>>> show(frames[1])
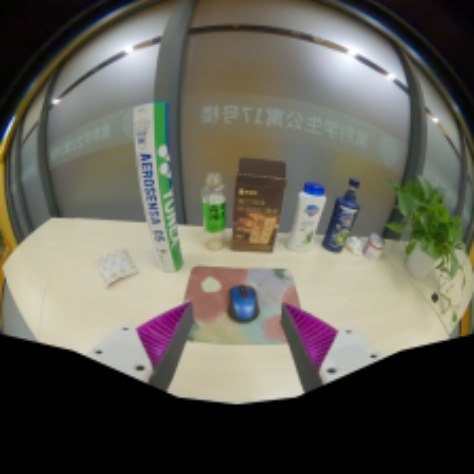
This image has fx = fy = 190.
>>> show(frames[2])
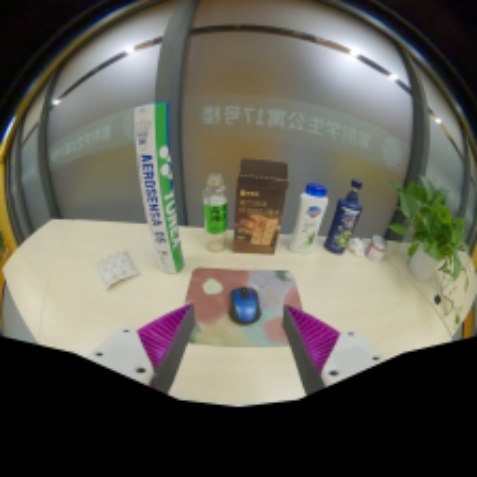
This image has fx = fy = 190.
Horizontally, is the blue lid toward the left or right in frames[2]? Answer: Right
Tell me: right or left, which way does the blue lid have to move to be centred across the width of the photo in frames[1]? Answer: Left
